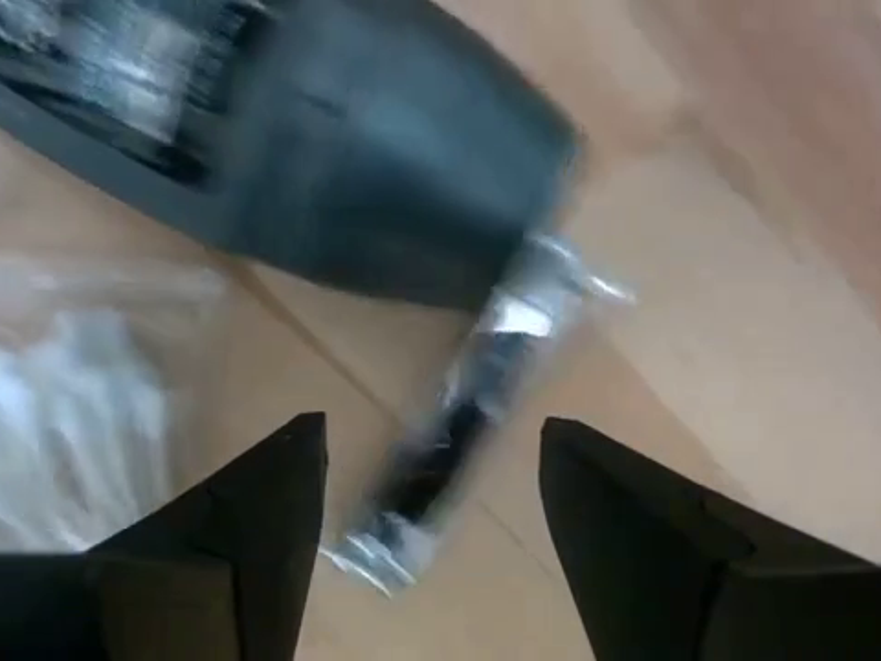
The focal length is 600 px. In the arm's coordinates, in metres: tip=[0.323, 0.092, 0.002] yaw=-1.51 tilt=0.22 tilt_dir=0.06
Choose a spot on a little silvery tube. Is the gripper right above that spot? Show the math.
Little silvery tube: pixel (463, 426)
Where the gripper would land: (430, 410)
Error right in the picture ≈ 0.008 m
Error up in the picture ≈ -0.003 m
Picture right, in the arm's axes = (cos(yaw), sin(yaw)) = (cos(-1.51), sin(-1.51)) = (0.061, -0.998)
Picture up, in the arm's axes = (-sin(yaw), cos(yaw)) = (0.998, 0.061)
Move = error right × picture right + error up × picture up = 0.008 × (0.061, -0.998) + (-0.003) × (0.998, 0.061) = (-0.003, -0.008) m
Target = tip + move = (0.323, 0.092) + (-0.003, -0.008) = (0.320, 0.084) m
Length of the move = √((-0.003)² + (-0.008)²) = 0.009 m
Lined up (within 0.02 m)? 0.009 < 0.02, so yes
